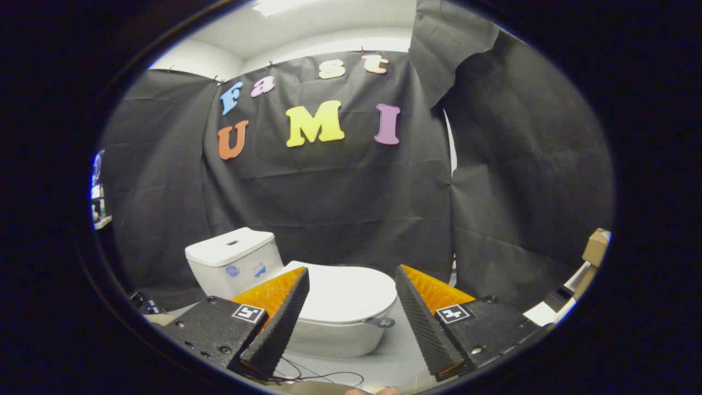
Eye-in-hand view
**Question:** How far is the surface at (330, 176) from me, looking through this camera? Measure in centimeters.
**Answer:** 110 centimeters

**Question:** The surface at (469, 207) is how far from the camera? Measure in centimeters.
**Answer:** 78 centimeters

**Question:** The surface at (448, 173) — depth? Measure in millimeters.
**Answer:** 915 millimeters

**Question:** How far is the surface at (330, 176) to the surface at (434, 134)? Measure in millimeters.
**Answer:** 719 millimeters

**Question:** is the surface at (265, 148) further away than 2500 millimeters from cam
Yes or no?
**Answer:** no

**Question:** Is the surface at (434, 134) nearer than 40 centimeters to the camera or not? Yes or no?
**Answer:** no

